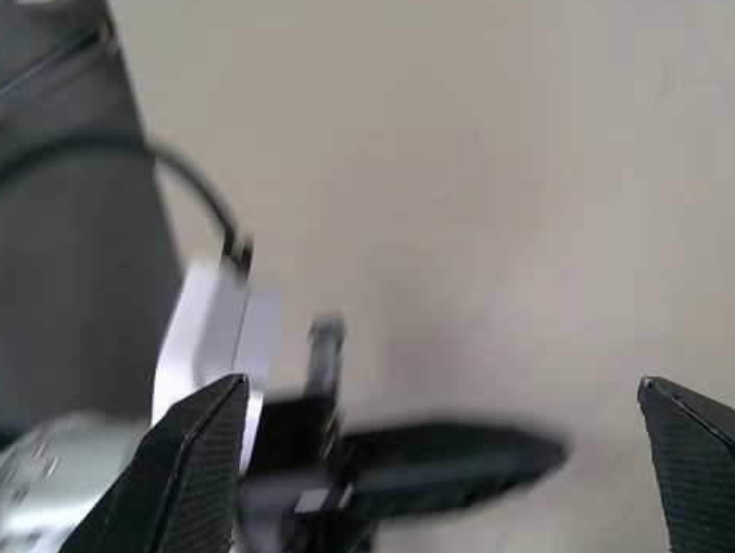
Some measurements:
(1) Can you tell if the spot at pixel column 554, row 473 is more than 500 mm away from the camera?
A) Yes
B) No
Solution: B) No
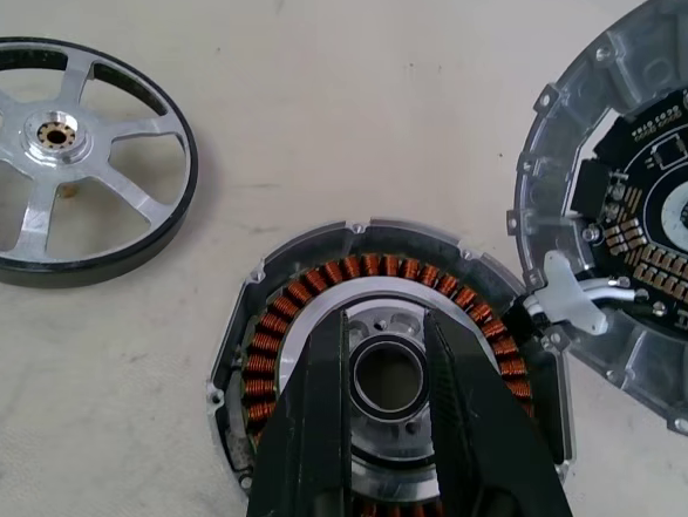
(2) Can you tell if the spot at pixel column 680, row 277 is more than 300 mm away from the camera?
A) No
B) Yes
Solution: A) No
